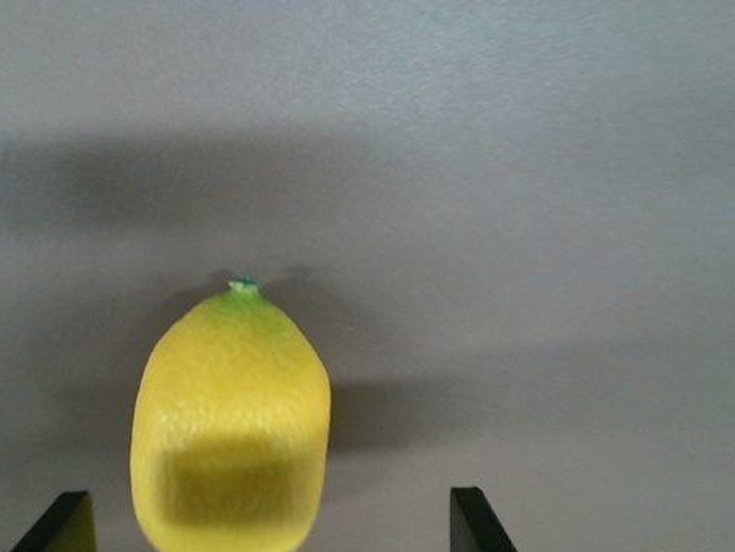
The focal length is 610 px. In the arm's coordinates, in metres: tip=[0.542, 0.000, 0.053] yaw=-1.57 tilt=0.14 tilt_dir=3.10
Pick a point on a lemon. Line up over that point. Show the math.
Lemon: at (229, 433)
Spot straight below the gripper: (273, 498)
Error right in the image ≈ -0.010 m
Error up in the image ≈ 0.022 m
Image right, in the arm's axes = (cos(yaw), sin(yaw)) = (cos(-1.57), sin(-1.57)) = (0.001, -1.000)
Image up, in the arm's axes = (-sin(yaw), cos(yaw)) = (1.000, 0.001)
Move = error right × image right + error up × image up = -0.010 × (0.001, -1.000) + 0.022 × (1.000, 0.001) = (0.022, 0.010) m
New position = tip + move = (0.542, 0.000) + (0.022, 0.010) = (0.564, 0.010) m
Length of the move = √(0.022² + 0.010²) = 0.024 m
Lined up already (within 0.02 m)? 0.024 ≥ 0.02, so no
